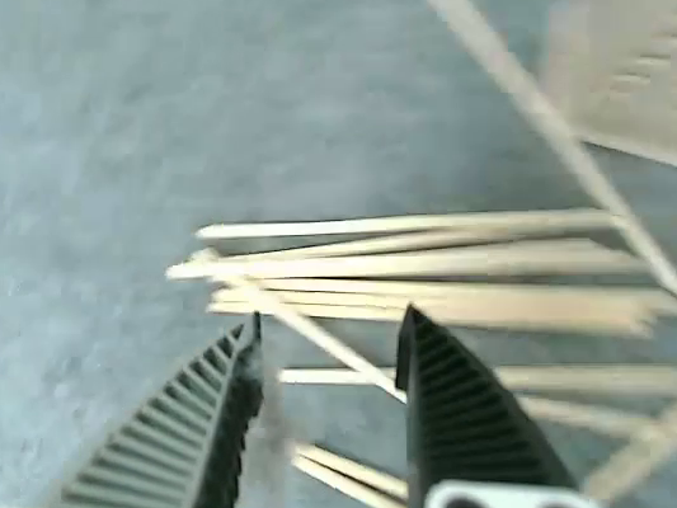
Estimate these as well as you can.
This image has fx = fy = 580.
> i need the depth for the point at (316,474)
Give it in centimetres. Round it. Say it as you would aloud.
twenty-five centimetres
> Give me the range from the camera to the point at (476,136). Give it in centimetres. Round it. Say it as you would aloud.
twenty-five centimetres
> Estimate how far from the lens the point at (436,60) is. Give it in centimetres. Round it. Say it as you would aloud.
twenty-five centimetres
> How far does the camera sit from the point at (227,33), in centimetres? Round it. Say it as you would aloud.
twenty-five centimetres
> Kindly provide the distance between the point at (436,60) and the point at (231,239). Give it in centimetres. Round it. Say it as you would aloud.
twelve centimetres
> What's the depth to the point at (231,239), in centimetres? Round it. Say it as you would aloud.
twenty-five centimetres
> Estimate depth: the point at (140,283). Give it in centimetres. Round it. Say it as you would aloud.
twenty-five centimetres
